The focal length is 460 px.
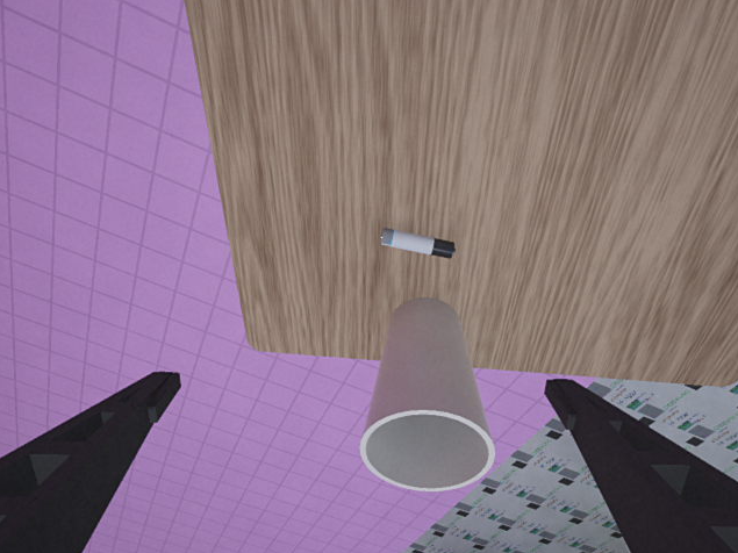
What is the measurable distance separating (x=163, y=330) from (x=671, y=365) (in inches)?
14.60

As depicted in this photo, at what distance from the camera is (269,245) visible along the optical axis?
0.298 meters

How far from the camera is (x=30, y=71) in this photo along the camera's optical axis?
0.248 m

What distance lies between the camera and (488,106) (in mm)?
237

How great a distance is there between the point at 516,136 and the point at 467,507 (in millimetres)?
1861

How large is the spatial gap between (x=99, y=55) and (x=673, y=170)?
1.012 ft

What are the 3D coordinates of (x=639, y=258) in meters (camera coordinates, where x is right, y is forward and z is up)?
(0.164, 0.279, 0.011)

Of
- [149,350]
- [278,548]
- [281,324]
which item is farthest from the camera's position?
[278,548]

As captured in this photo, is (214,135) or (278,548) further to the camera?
(278,548)

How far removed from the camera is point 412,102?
0.785 feet

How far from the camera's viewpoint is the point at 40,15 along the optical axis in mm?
232

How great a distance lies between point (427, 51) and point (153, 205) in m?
0.187

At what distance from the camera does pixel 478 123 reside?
9.53 inches

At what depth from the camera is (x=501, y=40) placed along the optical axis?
21.9 cm

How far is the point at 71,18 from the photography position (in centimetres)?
23.1

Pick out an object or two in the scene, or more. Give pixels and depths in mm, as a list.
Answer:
- cup [427, 386]: 235 mm
- battery [417, 243]: 276 mm

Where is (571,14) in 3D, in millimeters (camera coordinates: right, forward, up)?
(92, 211, 120)

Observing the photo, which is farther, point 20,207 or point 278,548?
point 278,548
